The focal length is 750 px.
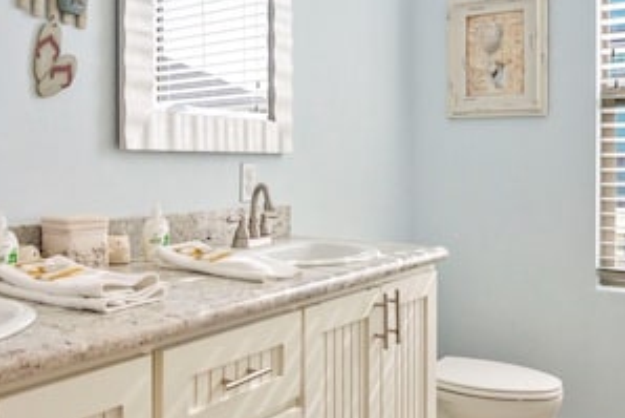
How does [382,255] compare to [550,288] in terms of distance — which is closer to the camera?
[382,255]

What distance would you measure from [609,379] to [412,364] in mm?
1214

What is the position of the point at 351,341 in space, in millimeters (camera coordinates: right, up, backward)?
(87, -306, -1769)

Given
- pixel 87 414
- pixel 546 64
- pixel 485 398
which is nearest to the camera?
pixel 87 414

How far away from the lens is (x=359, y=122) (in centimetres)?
287

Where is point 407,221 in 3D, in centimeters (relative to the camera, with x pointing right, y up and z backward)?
(40, -5, -323)

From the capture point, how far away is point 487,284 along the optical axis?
3.13m

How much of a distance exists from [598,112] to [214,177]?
5.12 ft

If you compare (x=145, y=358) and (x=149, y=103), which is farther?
(x=149, y=103)

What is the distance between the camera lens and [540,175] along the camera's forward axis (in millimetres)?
2993

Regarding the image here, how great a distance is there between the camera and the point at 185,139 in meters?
2.01

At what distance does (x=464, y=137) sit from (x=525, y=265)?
569 millimetres

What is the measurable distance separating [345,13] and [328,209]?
727mm

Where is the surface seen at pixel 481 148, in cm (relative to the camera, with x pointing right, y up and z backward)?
(68, 25, -311)

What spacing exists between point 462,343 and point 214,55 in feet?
5.59

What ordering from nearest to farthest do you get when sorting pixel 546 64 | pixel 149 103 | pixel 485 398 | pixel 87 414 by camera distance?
1. pixel 87 414
2. pixel 149 103
3. pixel 485 398
4. pixel 546 64

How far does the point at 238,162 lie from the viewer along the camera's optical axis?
2.26 m

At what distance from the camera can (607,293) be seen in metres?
2.90

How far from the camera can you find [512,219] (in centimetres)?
306

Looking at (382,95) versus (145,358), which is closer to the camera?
(145,358)

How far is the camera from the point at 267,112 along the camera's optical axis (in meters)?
2.37

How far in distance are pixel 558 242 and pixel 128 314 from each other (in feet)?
7.05

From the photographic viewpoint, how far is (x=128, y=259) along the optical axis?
1.80m
